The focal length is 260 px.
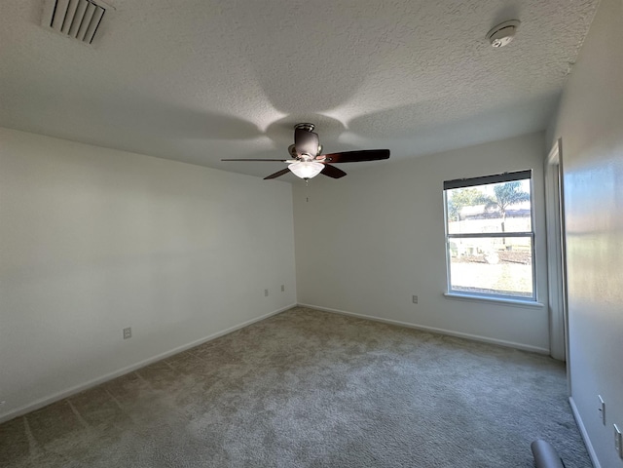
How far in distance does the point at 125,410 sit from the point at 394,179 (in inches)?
156

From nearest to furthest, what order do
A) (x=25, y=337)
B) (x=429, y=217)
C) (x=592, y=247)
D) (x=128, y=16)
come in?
(x=128, y=16)
(x=592, y=247)
(x=25, y=337)
(x=429, y=217)

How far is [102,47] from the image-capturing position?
4.30 ft

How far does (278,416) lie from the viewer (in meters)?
2.02

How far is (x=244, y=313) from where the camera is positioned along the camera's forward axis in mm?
4117

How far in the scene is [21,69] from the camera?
4.75 ft

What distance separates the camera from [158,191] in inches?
126

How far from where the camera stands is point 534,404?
80.8 inches

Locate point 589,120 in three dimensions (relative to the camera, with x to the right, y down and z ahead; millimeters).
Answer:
(1503, -613, 1395)

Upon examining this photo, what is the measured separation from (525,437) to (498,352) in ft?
4.42

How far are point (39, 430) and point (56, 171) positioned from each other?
2.18m

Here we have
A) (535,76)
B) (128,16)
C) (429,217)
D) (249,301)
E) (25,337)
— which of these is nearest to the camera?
(128,16)

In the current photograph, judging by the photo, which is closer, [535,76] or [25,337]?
[535,76]

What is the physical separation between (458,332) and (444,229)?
1356 mm

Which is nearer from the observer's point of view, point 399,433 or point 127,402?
point 399,433

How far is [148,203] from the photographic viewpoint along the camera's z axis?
10.2ft

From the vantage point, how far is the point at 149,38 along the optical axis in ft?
4.17

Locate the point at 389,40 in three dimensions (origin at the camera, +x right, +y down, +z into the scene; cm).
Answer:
(41, -100, 134)

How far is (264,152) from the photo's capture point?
3.12 metres

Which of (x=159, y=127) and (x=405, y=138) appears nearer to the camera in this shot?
(x=159, y=127)

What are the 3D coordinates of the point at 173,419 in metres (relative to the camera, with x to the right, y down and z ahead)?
(-1.09, 1.46, 2.04)

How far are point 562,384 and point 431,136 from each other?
8.54ft

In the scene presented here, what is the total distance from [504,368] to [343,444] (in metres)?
1.92
